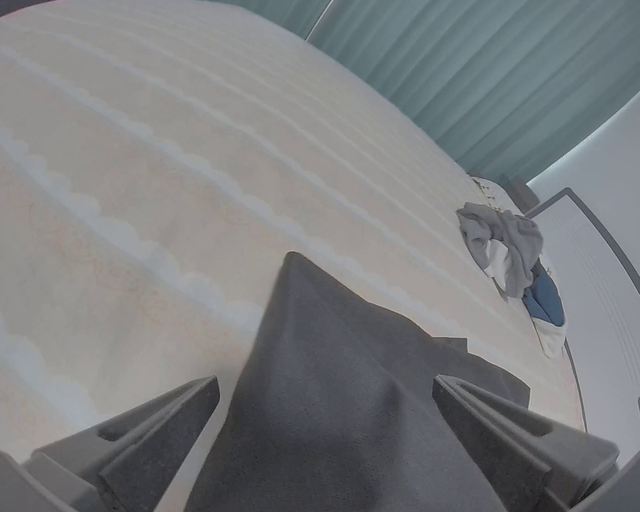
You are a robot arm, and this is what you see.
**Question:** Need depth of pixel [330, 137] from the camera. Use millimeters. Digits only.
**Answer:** 307

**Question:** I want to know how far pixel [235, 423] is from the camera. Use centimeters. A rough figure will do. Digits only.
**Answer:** 9

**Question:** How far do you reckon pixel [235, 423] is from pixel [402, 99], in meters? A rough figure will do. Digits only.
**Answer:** 1.58

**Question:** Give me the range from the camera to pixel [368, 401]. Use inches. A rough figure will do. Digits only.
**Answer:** 4

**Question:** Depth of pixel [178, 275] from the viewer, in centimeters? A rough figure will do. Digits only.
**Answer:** 11

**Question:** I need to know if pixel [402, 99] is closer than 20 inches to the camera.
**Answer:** No

